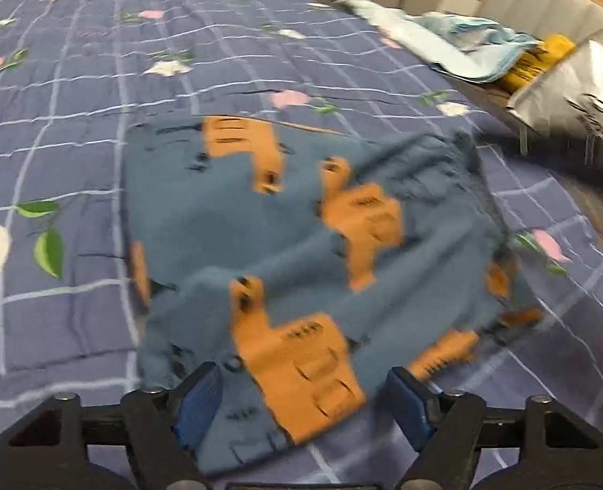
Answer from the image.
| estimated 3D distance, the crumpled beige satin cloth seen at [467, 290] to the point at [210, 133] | not visible |
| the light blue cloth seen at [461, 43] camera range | 103.1 centimeters |
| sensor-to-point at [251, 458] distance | 13.4 centimeters |
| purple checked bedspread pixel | [32, 134] |
